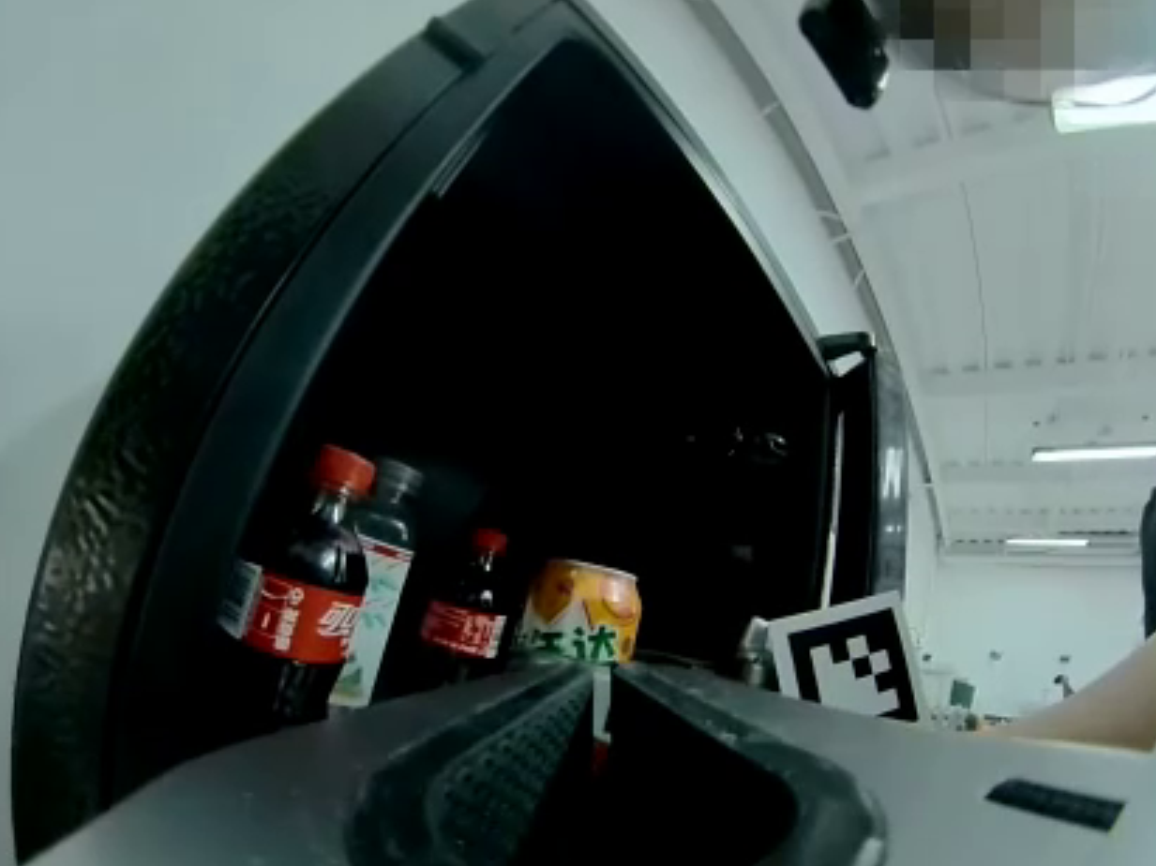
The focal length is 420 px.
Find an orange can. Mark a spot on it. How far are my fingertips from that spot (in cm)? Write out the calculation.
Where the fingertips would meet: at (624, 657), depth ≈ 11.0 cm
Orange can: at (583, 611), depth ≈ 20.1 cm
Ahead = object depth − fingertip depth = 20.1 − 11.0 = 9.1 cm
Right of the fingertips ≈ -1.4 cm
Down from the fingertips ≈ 1.9 cm
Total distance = √(ahead² + right² + down²) = √(9.1² + (-1.4)² + 1.9²) = 9.4 cm
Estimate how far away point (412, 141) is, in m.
0.088
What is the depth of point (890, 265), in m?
2.035
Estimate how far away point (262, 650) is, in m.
0.134
